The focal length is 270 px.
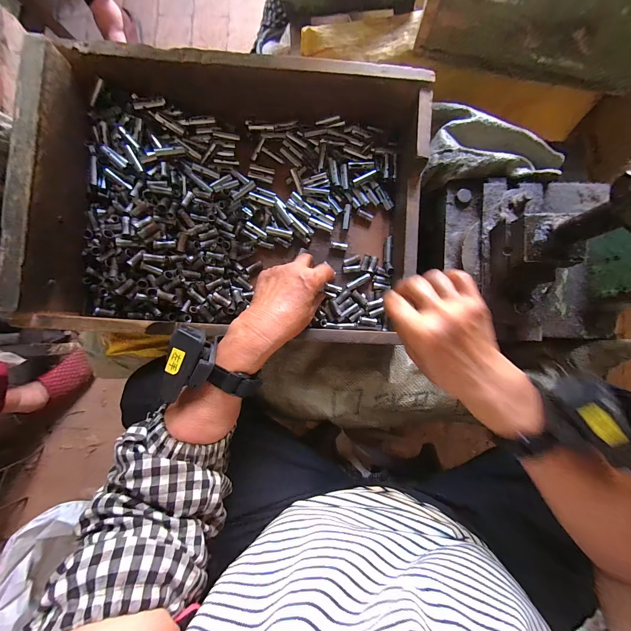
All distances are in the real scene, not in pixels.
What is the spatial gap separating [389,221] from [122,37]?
1.07 metres

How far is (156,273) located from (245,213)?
14.2 centimetres

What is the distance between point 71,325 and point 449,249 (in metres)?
0.47

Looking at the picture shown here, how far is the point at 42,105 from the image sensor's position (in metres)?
0.29

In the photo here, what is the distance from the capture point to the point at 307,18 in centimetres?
46.0

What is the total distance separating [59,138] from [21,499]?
1114 mm

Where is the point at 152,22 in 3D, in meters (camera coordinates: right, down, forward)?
(-0.523, -0.941, 0.867)

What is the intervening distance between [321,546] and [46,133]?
0.52 meters

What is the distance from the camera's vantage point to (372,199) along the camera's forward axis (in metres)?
0.40

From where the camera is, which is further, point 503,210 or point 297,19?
point 297,19

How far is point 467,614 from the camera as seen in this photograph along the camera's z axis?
0.20 m

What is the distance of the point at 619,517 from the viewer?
8.30 inches

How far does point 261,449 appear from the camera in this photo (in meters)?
0.40

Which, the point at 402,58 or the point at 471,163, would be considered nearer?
the point at 471,163

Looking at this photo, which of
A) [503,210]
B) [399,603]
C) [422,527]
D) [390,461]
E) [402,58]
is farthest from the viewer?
[390,461]

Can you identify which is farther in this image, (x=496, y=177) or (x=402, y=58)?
(x=402, y=58)

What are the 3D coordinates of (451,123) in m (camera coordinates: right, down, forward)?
(0.188, -0.266, 0.374)

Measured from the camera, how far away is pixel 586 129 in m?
0.52

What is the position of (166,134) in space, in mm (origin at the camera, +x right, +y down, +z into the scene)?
(-208, -253, 377)

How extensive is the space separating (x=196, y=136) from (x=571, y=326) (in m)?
0.58

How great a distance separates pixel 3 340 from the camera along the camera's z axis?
0.67m

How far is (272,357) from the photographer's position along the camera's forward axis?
0.40 meters

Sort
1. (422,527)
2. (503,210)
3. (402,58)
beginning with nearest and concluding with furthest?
1. (422,527)
2. (503,210)
3. (402,58)
